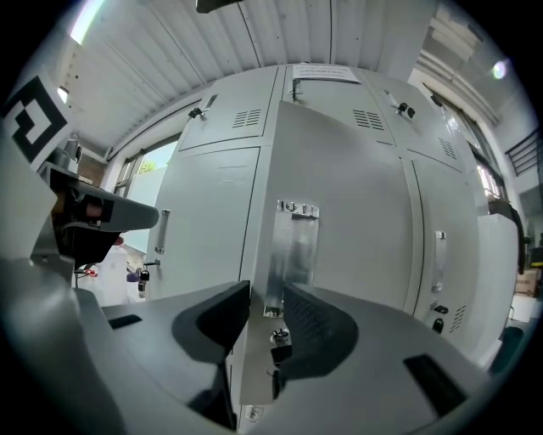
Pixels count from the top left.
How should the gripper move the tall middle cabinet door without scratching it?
Hold it by its shiny metal handle and swing it slowly on its hinges, keeping the fingertips off the painted panel.

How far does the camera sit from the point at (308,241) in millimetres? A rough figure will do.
120 mm

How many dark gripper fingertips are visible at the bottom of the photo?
There are two dark gripper fingertips.

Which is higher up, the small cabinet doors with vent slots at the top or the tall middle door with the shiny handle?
The small cabinet doors with vent slots are above the tall middle door.

